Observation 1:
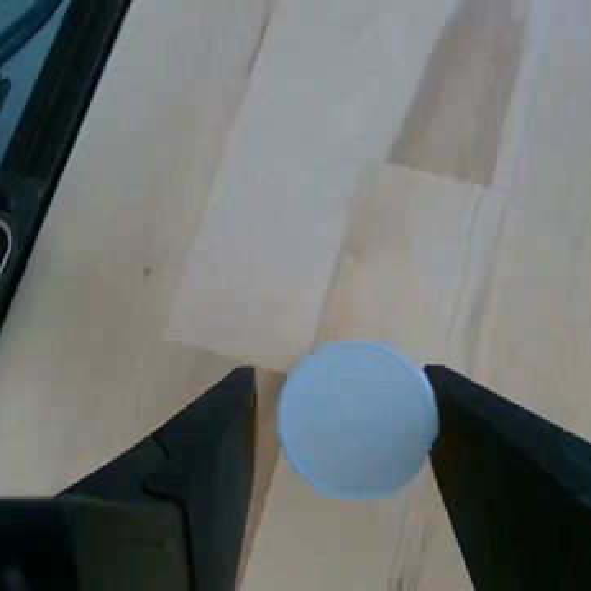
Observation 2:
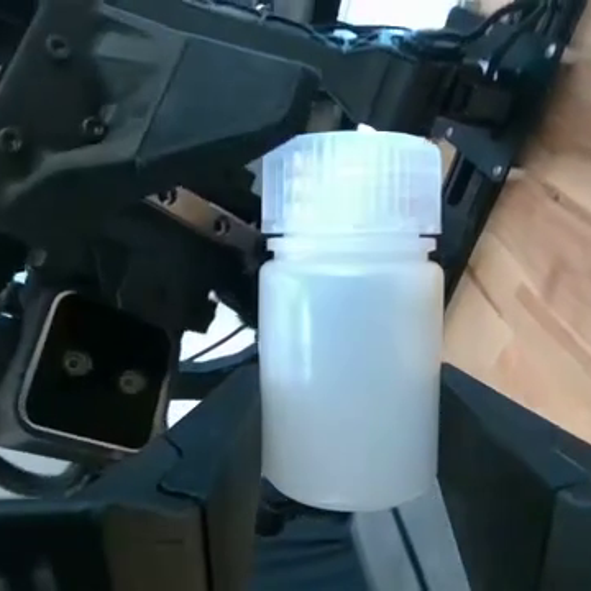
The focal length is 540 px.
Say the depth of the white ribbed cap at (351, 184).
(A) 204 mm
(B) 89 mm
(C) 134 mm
(B)
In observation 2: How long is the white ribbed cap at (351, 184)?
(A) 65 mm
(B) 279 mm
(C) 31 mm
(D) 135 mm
(C)
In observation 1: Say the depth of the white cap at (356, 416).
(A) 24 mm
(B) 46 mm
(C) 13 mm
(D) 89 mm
(D)
